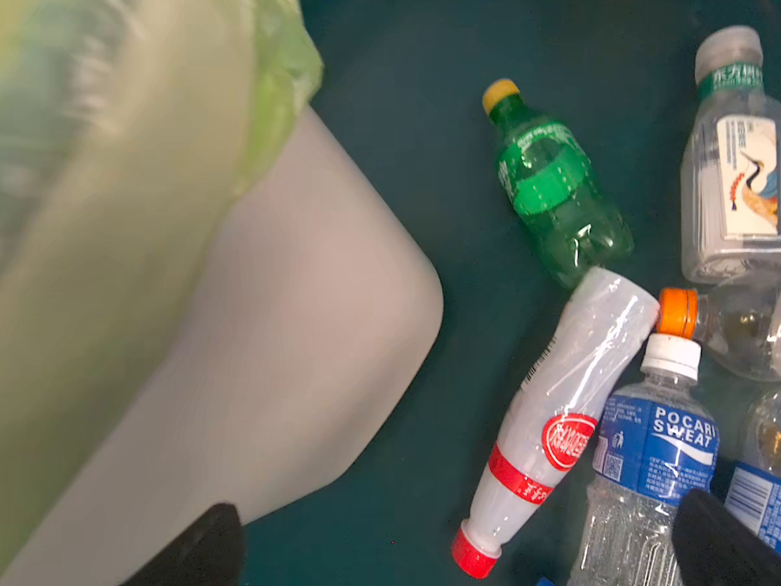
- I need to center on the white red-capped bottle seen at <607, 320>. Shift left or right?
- It's right for the white red-capped bottle seen at <607, 320>.
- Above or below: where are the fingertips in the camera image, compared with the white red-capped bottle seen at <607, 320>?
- In the camera image, the fingertips are below the white red-capped bottle seen at <607, 320>.
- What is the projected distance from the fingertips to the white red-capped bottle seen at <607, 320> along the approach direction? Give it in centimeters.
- I'd say 16.7 centimeters.
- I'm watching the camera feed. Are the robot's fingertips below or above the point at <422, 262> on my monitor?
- In the image, the robot's fingertips are below the point at <422, 262>.
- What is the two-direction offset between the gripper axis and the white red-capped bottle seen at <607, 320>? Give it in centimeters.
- To line the gripper up with the white red-capped bottle seen at <607, 320> in its own frame, it should move 10.2 centimeters right and 6.3 centimeters down.
